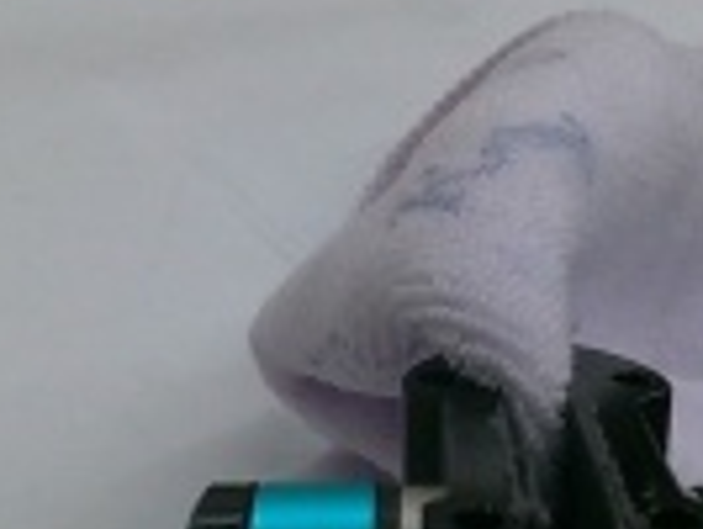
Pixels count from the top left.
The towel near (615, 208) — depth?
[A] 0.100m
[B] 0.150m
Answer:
[B]
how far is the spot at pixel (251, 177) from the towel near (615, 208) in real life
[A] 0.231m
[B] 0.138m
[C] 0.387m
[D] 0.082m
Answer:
[B]
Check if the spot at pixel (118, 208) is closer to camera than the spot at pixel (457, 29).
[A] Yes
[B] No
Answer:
[A]
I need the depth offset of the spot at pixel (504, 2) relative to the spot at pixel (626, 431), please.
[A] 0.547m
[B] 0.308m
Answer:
[B]
